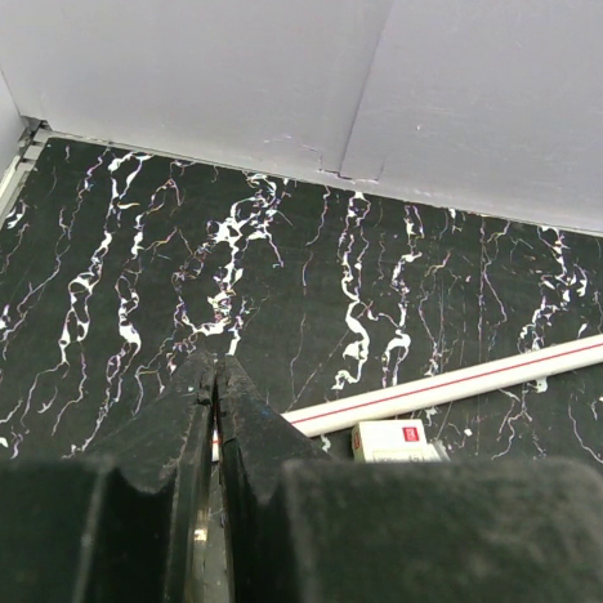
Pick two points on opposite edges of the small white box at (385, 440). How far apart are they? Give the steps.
Real size ≈ 5.9 cm
Endpoints: (352, 440), (425, 440)
Size in pixels = 425 - 352 = 73 px
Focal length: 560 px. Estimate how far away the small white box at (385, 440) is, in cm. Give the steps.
Distance from the camera = focal length × real size / size in pixels = 560 × 5.9 / 73 = 45.3 cm
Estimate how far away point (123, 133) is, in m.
0.658
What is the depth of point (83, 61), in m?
0.588
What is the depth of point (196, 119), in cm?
61.9
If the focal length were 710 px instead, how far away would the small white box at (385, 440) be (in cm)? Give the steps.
Distance from the camera = focal length × real size / size in pixels = 710 × 5.9 / 73 = 57.4 cm
